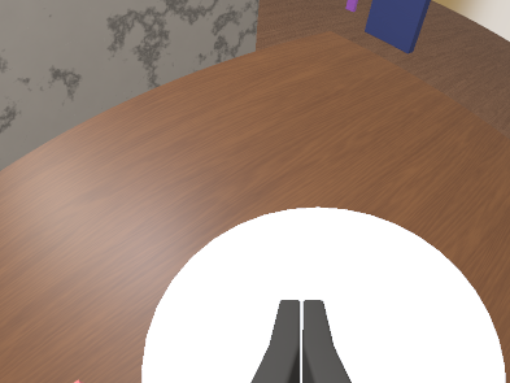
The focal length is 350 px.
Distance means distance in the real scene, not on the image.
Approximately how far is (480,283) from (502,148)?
229 mm

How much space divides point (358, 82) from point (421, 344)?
348mm

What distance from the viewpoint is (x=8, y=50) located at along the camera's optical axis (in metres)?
0.414

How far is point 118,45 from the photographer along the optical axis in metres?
0.546

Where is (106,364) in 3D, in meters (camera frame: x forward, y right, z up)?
(0.204, -0.104, -0.112)

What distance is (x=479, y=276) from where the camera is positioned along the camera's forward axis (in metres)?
0.251

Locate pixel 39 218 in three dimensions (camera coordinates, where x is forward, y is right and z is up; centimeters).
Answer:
(28.4, -19.9, -1.9)

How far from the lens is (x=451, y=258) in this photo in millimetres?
263

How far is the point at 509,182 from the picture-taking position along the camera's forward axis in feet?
1.093

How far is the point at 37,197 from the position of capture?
11.86 inches

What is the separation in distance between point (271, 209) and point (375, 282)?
0.341 feet

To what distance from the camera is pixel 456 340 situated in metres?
0.205

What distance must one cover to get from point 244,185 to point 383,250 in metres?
0.132

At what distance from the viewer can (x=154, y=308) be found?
0.233 meters

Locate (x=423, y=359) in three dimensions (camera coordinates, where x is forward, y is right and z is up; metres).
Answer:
(0.203, 0.115, -0.115)

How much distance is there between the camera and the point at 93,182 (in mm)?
313
